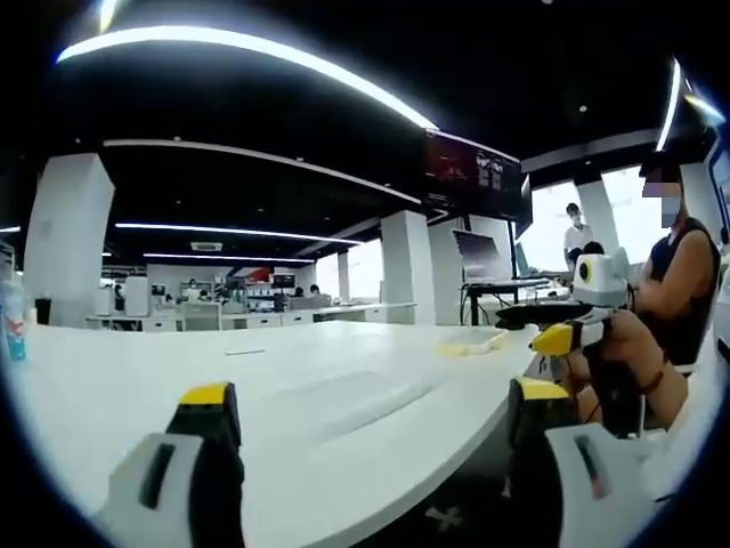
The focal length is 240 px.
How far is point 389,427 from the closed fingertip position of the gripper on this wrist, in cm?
13.5

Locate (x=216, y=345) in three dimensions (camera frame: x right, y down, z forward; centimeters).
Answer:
(-50.6, 23.7, 64.3)

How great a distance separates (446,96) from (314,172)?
2.27 m

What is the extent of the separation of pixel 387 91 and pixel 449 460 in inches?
91.79

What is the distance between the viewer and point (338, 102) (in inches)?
85.49

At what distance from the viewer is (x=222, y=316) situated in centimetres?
217.7

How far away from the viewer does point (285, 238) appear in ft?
18.49

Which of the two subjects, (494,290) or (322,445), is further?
(494,290)

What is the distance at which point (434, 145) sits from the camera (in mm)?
896

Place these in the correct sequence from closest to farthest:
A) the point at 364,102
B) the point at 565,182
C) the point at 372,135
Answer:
the point at 364,102 < the point at 372,135 < the point at 565,182

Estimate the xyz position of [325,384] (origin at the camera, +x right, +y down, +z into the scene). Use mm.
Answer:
(-72, 177, 350)

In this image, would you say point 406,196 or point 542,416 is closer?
point 542,416

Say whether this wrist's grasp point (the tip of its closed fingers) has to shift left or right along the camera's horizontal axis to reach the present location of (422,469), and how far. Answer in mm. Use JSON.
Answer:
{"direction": "right", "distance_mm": 41}

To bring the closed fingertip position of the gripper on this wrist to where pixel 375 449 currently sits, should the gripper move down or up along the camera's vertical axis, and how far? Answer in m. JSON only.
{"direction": "down", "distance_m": 0.103}

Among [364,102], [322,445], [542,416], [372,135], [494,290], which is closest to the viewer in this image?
[542,416]

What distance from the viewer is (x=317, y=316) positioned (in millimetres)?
3231

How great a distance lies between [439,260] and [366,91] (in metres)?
4.03

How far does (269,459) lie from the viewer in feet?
0.47

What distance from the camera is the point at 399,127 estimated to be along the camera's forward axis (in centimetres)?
270.3

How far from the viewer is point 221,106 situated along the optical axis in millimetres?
1747

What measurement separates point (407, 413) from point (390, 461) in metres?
0.09

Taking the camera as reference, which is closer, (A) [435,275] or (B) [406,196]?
(B) [406,196]

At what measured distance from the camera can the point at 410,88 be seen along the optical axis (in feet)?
6.72

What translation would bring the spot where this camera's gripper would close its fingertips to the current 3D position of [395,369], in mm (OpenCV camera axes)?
(46, 125, 288)

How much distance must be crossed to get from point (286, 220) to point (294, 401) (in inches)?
204.24

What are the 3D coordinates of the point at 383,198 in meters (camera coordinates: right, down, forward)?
(0.248, -1.457, 4.545)

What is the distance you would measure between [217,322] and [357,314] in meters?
1.91
